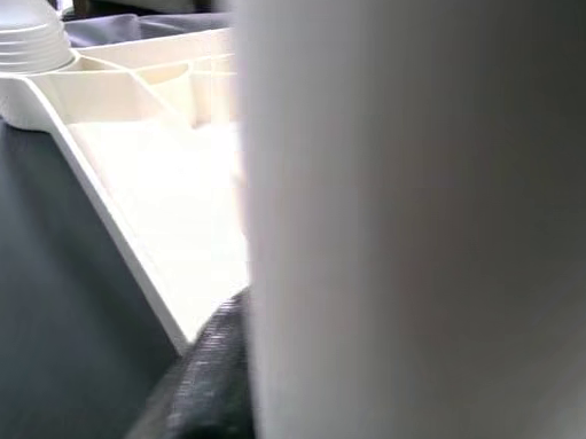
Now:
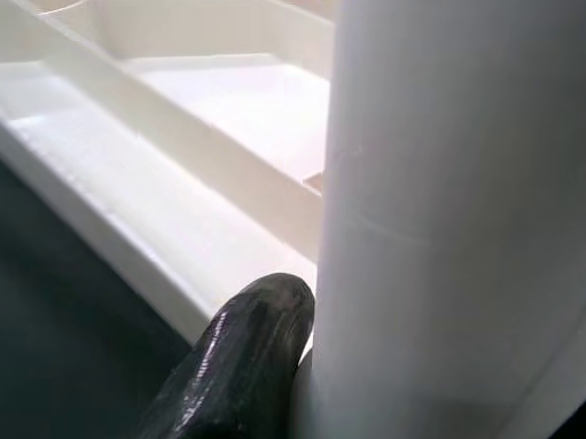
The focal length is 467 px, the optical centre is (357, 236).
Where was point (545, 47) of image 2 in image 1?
out of view
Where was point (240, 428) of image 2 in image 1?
on the gripper
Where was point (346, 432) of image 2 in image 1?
out of view
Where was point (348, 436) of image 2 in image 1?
out of view
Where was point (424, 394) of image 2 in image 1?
out of view
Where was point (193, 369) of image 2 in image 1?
on the gripper
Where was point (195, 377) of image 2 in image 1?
on the gripper
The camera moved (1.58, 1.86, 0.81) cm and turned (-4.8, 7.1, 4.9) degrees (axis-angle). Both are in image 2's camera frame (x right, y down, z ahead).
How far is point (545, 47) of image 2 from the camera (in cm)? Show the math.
Same point in image 1: out of view, so can't triangulate
Estimated depth ≈ 4.1 cm
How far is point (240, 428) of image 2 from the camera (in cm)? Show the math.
Same point in image 1: it moves with the camera, so can't triangulate
Estimated depth ≈ 5.6 cm
